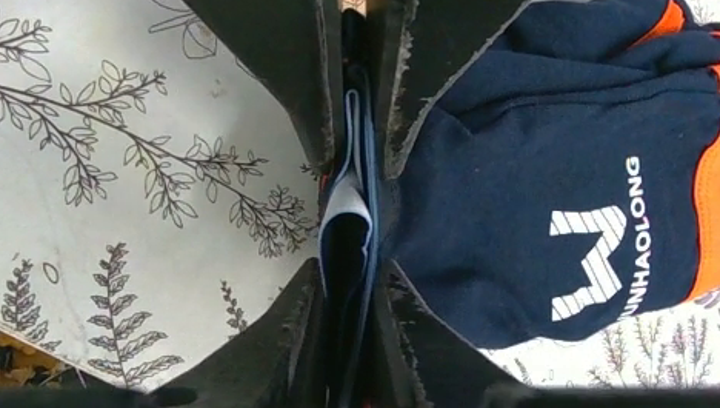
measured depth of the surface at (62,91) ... 0.141 m.
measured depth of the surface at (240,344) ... 0.095 m.
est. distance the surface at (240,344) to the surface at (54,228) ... 0.072 m.
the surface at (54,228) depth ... 0.145 m.
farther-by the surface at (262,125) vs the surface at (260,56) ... 0.070 m.
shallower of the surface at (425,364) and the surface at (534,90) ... The surface at (425,364).
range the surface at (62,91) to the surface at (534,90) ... 0.127 m.
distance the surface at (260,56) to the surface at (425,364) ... 0.050 m.
